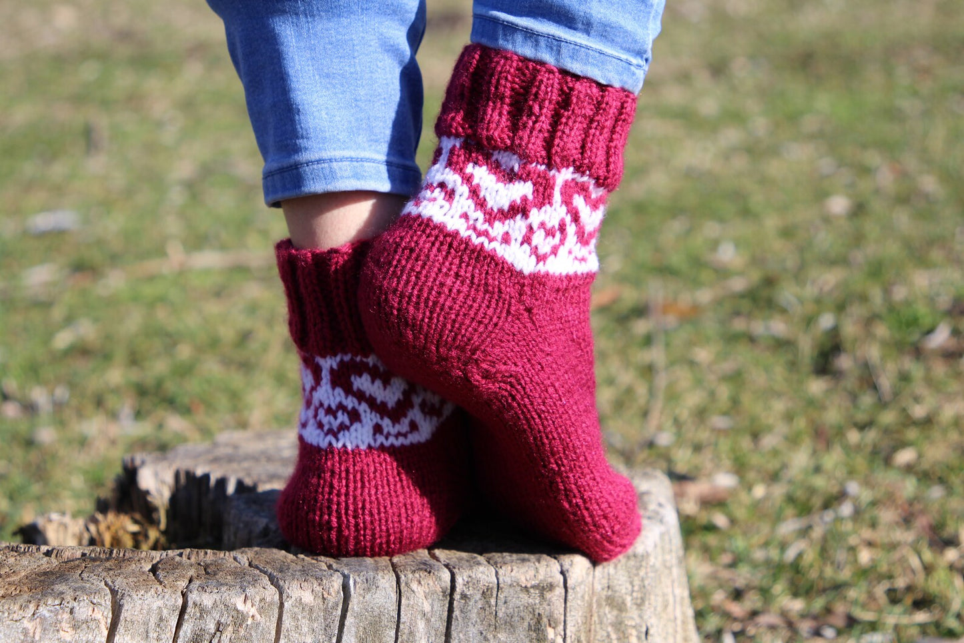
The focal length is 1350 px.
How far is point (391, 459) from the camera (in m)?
0.748
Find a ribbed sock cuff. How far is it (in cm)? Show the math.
Pixel: (539, 114)
Edges: (448, 83), (624, 141)
Span in the image = sqrt((624 - 448)^2 + (141 - 83)^2) = 185 px
True span: about 9.6 cm
Distance from the camera = focal length * true span / span in the image = 1350 * 9.6 / 185 = 70.1 cm
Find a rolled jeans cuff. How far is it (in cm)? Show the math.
Pixel: (560, 51)
Edges: (473, 22), (645, 76)
Span in the image = sqrt((645 - 473)^2 + (76 - 22)^2) = 180 px
True span: about 9.2 cm
Distance from the camera = focal length * true span / span in the image = 1350 * 9.2 / 180 = 69.0 cm
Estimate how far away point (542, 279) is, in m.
0.722
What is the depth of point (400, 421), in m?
0.751
